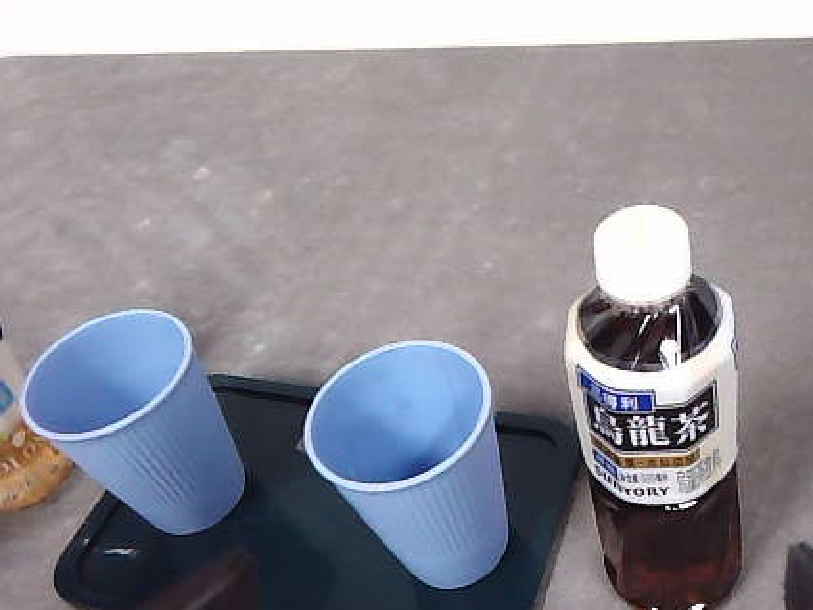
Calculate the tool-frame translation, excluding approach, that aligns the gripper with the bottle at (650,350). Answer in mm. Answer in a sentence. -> The sideways and vertical offset from the gripper's axis to the bottle at (650,350) is 42 mm right and 24 mm down.
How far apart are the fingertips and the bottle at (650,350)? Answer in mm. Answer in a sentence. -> The distance separating the bottle at (650,350) from the fingertips is 167 mm.
